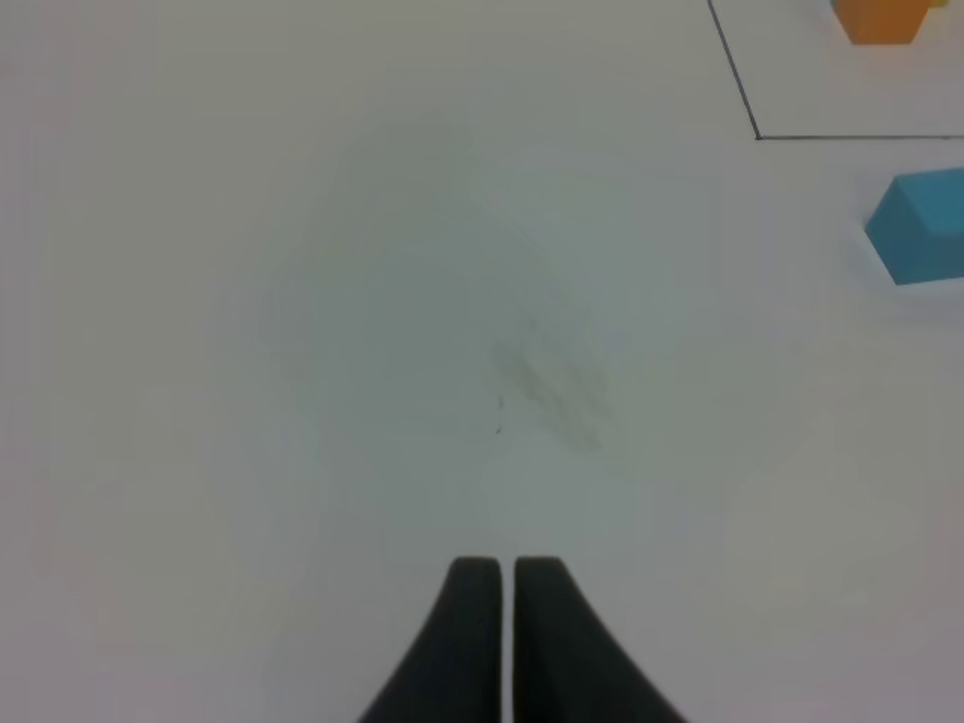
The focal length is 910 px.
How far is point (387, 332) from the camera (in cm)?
41.8
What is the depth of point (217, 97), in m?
0.507
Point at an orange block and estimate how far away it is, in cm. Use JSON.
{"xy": [875, 26], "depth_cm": 57.1}
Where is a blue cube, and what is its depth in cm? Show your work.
Pixel: (915, 229)
Opposite edges: (915, 173), (915, 282)
Size in pixels = 282 − 173 = 109 px
Physical size ≈ 5.3 cm
Distance from the camera = focal length × physical size ÷ size in pixels = 910 × 5.3 ÷ 109 = 44.2 cm
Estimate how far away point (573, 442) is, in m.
0.389
